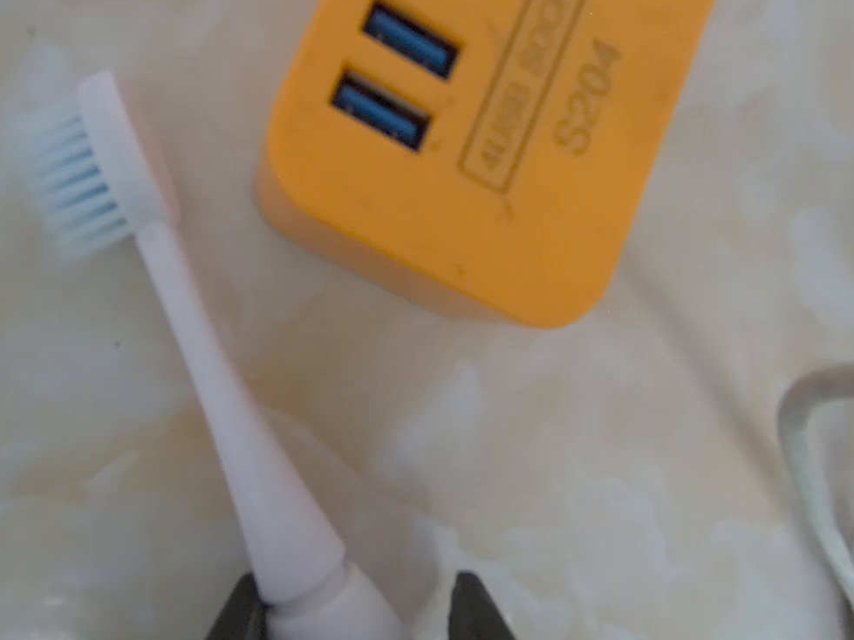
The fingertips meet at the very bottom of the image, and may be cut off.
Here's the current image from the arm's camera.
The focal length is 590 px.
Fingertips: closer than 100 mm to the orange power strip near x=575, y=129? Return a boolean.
true
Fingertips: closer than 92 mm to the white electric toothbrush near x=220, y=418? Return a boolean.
true
